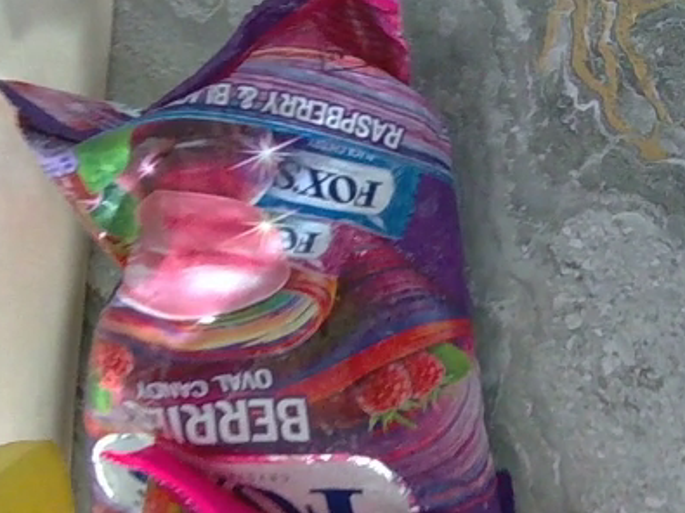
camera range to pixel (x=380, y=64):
15cm
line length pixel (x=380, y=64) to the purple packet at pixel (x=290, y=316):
6cm
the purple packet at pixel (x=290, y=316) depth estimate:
17cm
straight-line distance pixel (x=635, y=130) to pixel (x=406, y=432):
9cm
